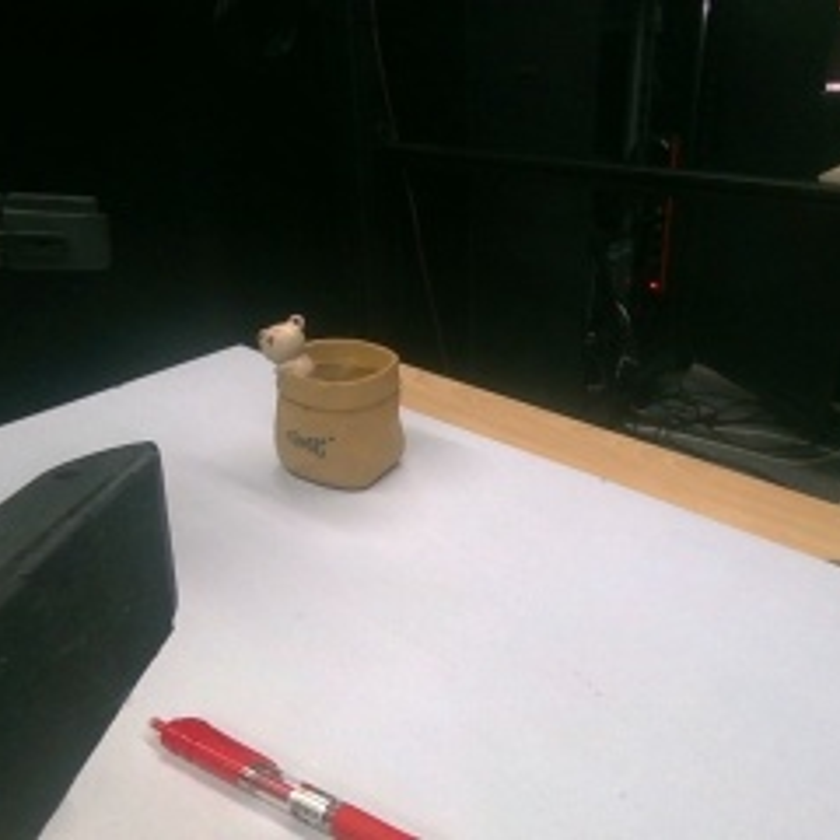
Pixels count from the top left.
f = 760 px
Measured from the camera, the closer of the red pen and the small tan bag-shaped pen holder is the red pen.
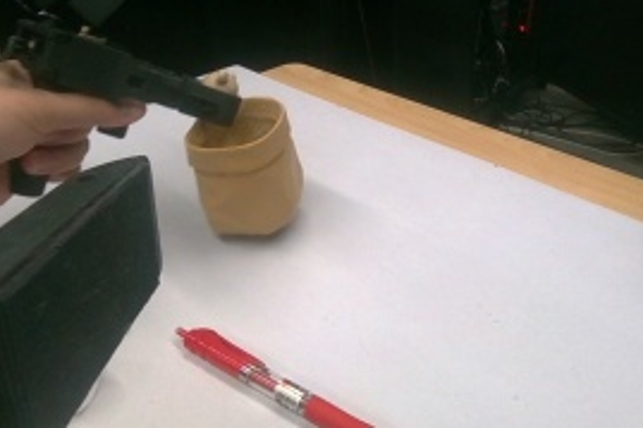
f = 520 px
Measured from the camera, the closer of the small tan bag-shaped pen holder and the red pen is the red pen.
